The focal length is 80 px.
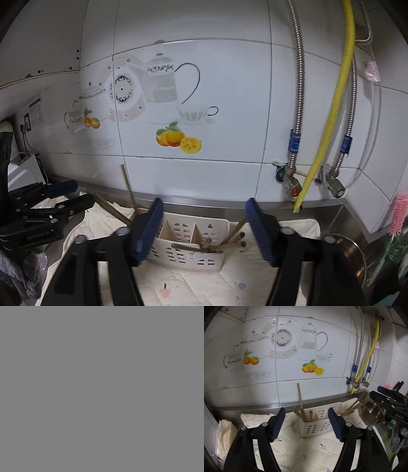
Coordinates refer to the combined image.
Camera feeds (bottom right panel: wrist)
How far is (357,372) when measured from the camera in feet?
1.354

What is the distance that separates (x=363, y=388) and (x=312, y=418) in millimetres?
528

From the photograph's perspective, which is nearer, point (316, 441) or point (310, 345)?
point (310, 345)

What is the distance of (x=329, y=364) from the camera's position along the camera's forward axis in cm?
32.6

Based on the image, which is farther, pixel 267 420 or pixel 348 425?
pixel 267 420

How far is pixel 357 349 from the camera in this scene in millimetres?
328

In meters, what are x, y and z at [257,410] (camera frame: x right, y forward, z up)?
(-0.217, 0.290, -0.099)

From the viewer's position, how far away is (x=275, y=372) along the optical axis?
0.886ft

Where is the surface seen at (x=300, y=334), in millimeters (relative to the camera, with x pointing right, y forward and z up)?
(-22, 227, 189)

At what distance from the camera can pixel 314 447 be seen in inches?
10.69

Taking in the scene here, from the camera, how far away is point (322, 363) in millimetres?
313

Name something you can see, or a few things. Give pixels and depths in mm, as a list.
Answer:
- quilted mat [312, 450]: 257 mm

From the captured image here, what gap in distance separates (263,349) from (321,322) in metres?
0.240

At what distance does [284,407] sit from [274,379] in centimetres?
13.1

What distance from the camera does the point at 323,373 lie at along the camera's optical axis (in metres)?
0.341

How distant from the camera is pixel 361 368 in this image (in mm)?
375

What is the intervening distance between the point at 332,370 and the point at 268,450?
368 millimetres

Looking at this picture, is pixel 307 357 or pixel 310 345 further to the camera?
pixel 307 357
